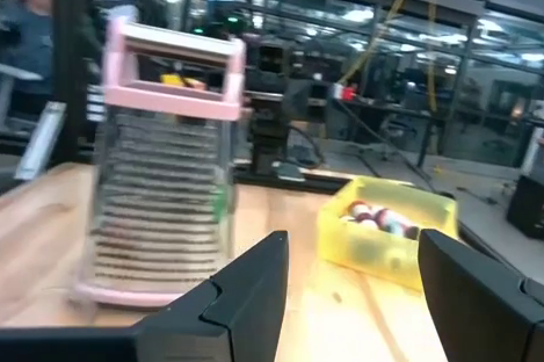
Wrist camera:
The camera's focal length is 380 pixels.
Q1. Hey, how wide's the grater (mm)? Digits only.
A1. 116

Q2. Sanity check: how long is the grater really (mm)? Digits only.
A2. 251

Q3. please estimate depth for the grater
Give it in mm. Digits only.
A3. 342

